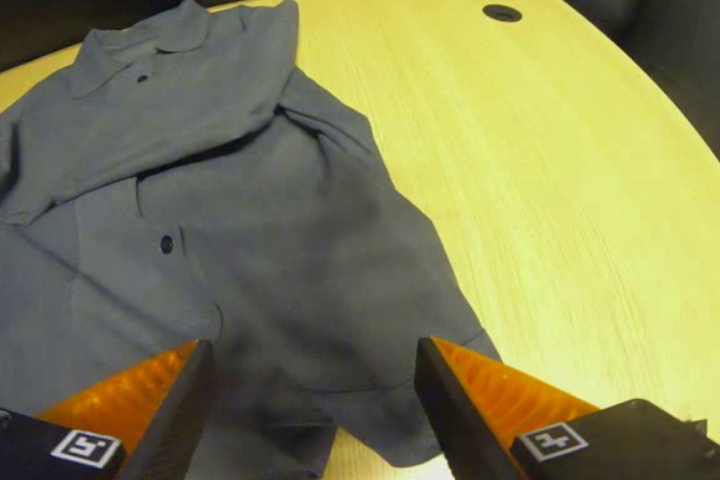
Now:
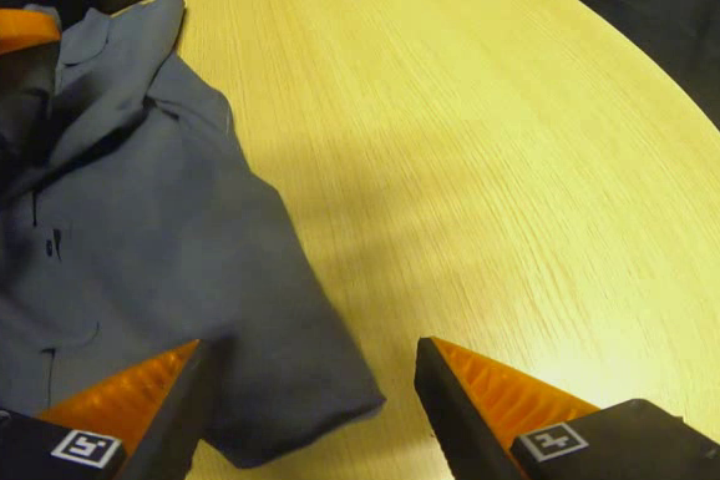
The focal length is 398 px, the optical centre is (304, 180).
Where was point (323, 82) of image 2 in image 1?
[450, 123]
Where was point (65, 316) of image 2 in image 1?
[183, 317]
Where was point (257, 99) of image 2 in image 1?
[387, 126]
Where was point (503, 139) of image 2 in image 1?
[596, 196]
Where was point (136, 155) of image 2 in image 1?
[264, 162]
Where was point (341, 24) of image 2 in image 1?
[459, 69]
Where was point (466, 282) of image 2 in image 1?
[569, 307]
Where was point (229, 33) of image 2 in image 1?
[348, 54]
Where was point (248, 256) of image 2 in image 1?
[405, 274]
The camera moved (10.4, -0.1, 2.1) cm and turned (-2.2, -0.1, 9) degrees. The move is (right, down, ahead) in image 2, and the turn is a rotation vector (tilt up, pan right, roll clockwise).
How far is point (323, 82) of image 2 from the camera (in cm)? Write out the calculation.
Match in image 1: (450, 123)
Lens distortion: too large to triangulate
Depth ≈ 30.8 cm
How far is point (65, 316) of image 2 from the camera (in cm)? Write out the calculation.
Match in image 1: (183, 317)
Lens distortion: too large to triangulate
Depth ≈ 22.9 cm
